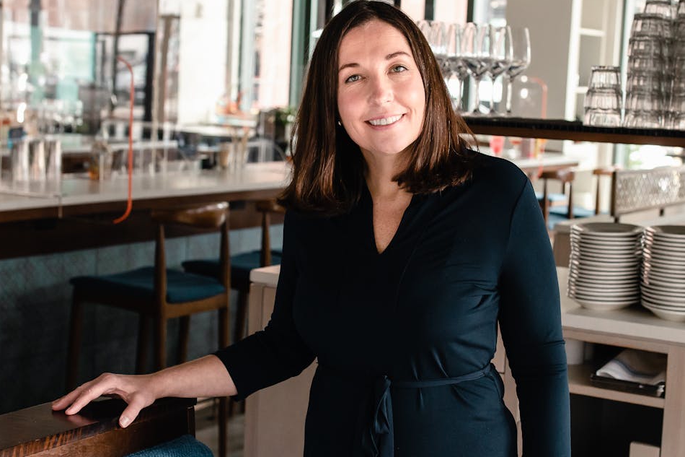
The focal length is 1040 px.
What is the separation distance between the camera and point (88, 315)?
4.48 metres

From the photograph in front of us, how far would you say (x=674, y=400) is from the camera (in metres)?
2.29

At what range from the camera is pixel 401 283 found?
154cm

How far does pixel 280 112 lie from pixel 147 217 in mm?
2360

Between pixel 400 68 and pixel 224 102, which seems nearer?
pixel 400 68

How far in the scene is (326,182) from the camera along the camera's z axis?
1.70 metres

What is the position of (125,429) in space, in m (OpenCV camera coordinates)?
(-0.28, 0.26, 1.35)

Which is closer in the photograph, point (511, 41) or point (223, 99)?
point (511, 41)

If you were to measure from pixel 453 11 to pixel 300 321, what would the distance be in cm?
775

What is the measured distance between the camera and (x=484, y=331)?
156 centimetres

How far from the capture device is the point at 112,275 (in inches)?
160

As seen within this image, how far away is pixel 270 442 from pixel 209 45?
5733 mm

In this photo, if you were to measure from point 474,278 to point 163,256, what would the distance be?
95.0 inches

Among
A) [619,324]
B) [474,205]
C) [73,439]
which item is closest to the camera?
[73,439]

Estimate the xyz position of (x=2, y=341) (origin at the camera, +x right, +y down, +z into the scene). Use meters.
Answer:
(-1.35, 0.45, 4.17)

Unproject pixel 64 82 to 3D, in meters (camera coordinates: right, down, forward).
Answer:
(-1.99, -1.04, 7.45)

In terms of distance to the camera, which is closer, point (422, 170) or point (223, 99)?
point (422, 170)

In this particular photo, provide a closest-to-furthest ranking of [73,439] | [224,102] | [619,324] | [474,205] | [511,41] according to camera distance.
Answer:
[73,439]
[474,205]
[619,324]
[511,41]
[224,102]

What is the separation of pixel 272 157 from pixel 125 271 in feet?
8.56

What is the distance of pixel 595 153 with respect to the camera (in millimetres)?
8779

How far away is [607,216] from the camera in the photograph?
504 centimetres

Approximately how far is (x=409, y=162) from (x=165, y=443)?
0.57m

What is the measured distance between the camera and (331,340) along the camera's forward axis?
158 cm
